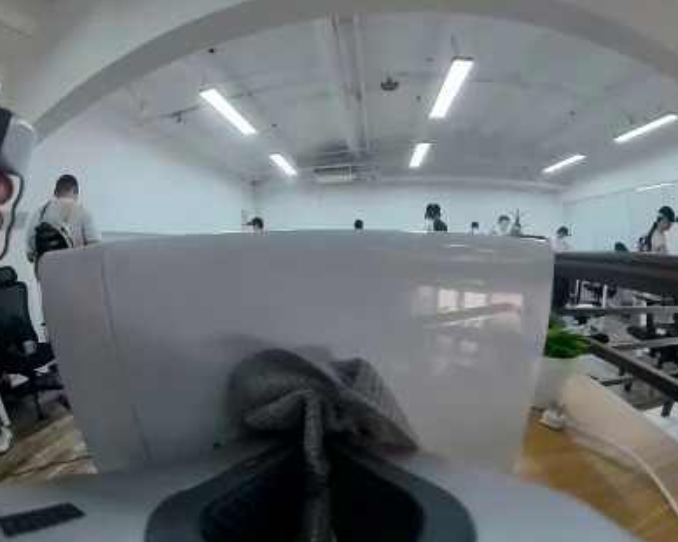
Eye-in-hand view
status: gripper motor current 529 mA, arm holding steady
What's the depth to the spot at (290, 305) in m? A rough figure will do.
=> ~0.1 m
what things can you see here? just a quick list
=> grey cloth, big white glossy object, people, ceiling lights, green plant, white cable, black chair
Depth-wise, the spot at pixel (210, 95) or the grey cloth at (304, 390): which comes first?
=> The grey cloth at (304, 390)
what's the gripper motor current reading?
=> 529 mA
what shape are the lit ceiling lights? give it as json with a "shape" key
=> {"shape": "long rectangle"}
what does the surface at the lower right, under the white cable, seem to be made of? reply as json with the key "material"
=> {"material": "wood"}
